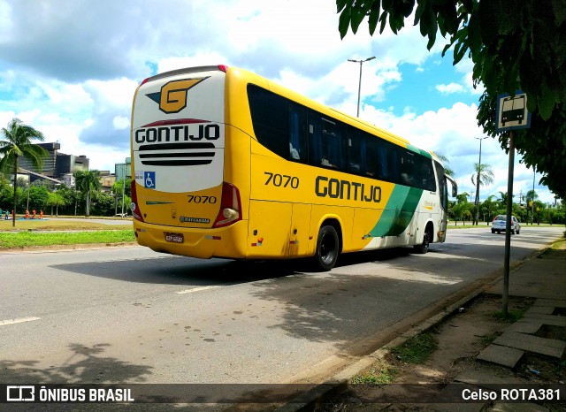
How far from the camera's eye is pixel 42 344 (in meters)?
4.18

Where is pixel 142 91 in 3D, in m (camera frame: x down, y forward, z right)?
(-2.21, 8.12, -2.71)

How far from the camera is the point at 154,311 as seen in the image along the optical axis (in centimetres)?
557

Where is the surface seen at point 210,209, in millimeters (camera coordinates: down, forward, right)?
(54, 7273, -1262)

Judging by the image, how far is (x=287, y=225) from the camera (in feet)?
27.1

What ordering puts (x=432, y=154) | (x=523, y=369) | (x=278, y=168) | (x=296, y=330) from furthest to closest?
(x=432, y=154) → (x=278, y=168) → (x=296, y=330) → (x=523, y=369)

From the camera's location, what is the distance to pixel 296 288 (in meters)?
7.71

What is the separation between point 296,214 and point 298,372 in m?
4.75

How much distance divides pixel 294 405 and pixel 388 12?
280 centimetres

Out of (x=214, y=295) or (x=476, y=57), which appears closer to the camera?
(x=476, y=57)

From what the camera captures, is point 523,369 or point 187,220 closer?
point 523,369

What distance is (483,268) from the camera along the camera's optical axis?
1233cm

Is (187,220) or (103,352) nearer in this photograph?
(103,352)

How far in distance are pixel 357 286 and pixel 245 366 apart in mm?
4683

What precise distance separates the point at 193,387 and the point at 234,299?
10.2ft

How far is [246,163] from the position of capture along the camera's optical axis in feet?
23.7

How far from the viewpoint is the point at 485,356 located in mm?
4145

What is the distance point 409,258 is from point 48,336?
11654 millimetres

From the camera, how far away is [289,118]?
8219mm

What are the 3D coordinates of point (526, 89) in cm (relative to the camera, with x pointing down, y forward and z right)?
(-62, 223, 129)

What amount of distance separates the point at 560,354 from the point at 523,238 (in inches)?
1265

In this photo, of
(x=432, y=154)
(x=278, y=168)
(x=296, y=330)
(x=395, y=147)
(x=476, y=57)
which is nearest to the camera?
(x=476, y=57)

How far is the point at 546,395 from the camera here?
11.4ft
